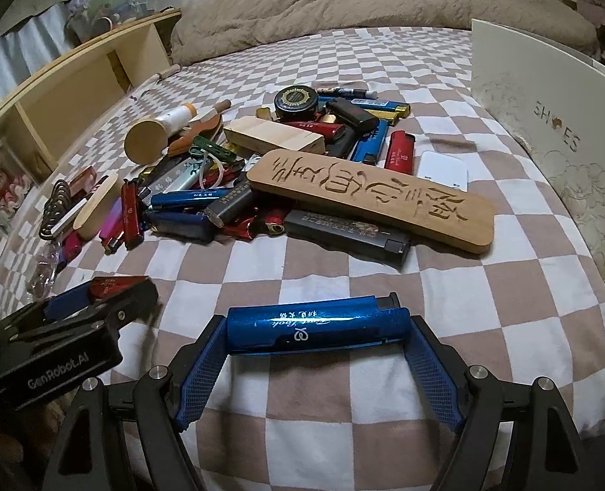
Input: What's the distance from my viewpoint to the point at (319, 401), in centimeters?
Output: 10.0 centimeters
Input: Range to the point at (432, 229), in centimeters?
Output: 12.9 centimeters
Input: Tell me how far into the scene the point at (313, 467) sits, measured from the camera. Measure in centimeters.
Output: 8.1 centimeters
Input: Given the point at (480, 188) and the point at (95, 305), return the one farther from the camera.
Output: the point at (480, 188)
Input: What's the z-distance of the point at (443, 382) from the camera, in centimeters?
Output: 6.5 centimeters
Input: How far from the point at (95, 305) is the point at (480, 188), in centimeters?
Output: 25.2 centimeters
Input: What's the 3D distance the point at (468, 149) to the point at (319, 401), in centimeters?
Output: 21.8 centimeters
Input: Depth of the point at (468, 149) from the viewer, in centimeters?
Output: 18.2 centimeters
